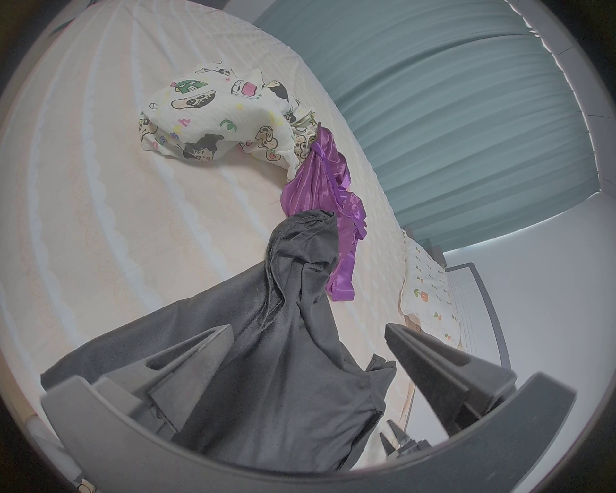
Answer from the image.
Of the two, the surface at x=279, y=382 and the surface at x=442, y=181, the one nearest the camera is the surface at x=279, y=382.
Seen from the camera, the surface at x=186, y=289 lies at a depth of 13.5 cm.
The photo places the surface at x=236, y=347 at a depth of 14.7 cm.
